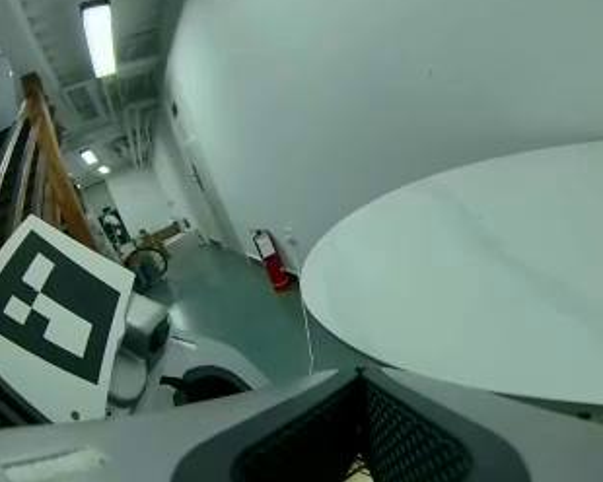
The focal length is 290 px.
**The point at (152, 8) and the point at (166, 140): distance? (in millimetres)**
2016 millimetres.

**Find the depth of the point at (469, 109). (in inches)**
21.7 inches.

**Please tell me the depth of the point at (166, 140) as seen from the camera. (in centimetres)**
399.6 centimetres.

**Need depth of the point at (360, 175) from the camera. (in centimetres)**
98.5 centimetres.

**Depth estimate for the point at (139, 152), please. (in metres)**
4.525 metres.

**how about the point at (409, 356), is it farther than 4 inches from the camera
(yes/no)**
Yes.

